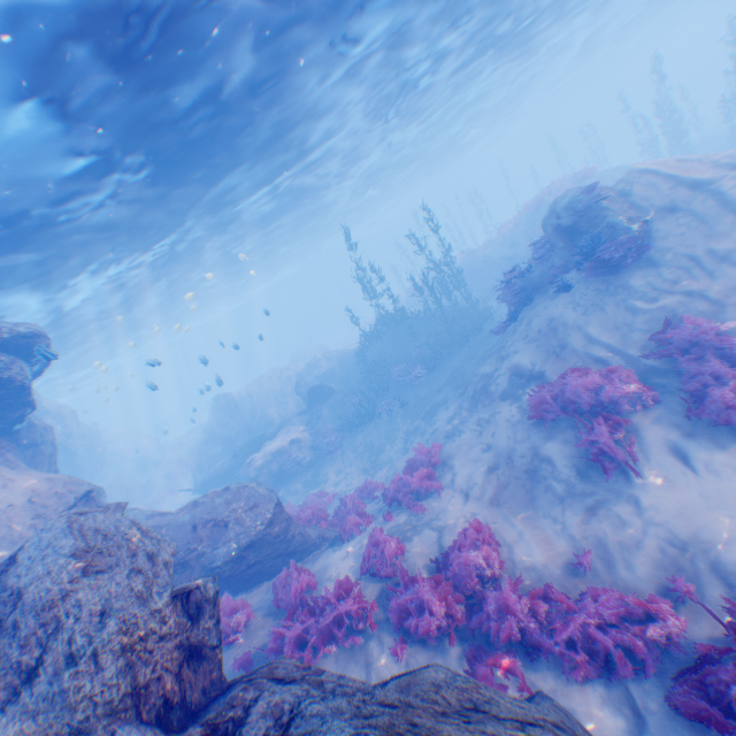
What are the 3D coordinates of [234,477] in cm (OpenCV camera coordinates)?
(-853, 699, 2344)

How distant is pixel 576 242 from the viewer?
12547 millimetres

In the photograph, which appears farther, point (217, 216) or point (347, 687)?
point (217, 216)

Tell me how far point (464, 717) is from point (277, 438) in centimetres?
1860

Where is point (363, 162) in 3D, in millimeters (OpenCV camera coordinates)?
(-296, -15096, 27062)

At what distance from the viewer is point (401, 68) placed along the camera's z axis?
1630 cm

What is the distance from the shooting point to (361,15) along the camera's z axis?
11359mm

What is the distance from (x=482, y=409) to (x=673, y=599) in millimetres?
6834

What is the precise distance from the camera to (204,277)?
105ft

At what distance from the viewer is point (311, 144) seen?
60.3 feet

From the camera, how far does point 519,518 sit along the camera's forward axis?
8.29 m

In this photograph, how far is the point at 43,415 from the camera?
2336 centimetres

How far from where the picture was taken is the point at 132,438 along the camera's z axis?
1412 inches

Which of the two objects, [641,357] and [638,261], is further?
[638,261]

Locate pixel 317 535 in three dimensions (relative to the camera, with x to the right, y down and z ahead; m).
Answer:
(-1.54, 5.14, 11.31)

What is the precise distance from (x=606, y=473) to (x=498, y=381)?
514 cm

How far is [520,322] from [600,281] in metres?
2.80

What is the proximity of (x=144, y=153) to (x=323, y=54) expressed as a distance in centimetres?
664

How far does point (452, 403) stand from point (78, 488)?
12.8 meters

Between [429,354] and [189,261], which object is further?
[189,261]

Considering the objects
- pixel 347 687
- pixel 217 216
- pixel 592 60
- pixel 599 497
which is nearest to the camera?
pixel 347 687

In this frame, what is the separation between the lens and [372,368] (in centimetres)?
2312

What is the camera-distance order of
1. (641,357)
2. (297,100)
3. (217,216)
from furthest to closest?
(217,216)
(297,100)
(641,357)
